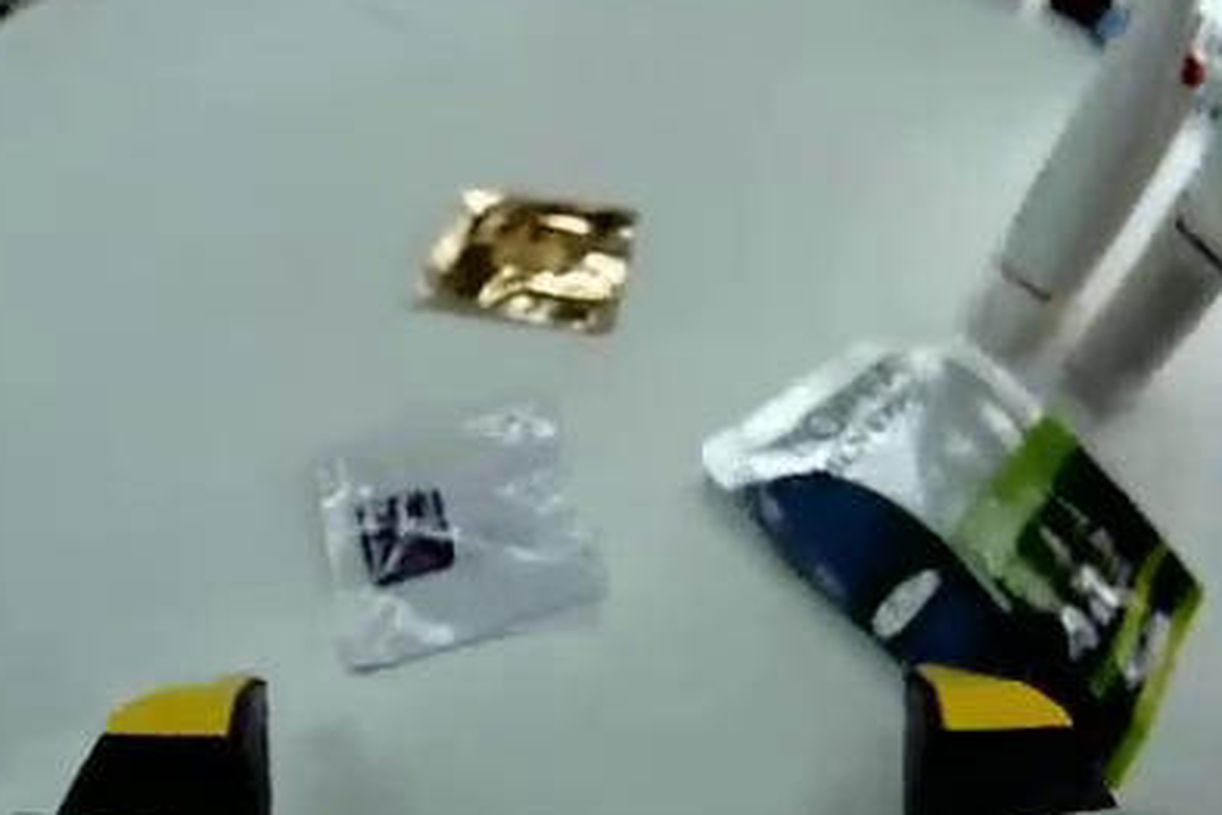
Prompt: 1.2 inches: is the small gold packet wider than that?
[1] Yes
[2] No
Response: [1] Yes

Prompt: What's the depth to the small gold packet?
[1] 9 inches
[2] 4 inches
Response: [1] 9 inches

